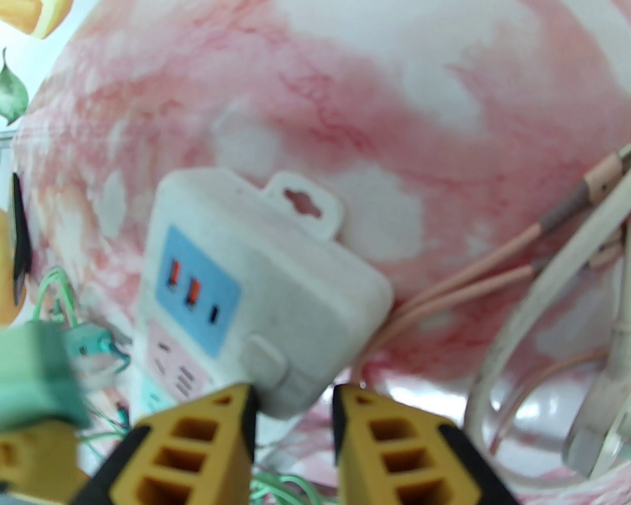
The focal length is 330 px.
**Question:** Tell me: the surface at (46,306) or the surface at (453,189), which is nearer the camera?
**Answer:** The surface at (453,189).

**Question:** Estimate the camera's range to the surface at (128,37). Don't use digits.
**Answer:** Fifteen centimetres.

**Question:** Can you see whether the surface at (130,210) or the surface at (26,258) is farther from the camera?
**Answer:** The surface at (26,258).

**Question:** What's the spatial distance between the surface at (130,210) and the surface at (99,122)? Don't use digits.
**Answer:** Seven centimetres.

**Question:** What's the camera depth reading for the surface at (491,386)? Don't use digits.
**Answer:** Seven centimetres.

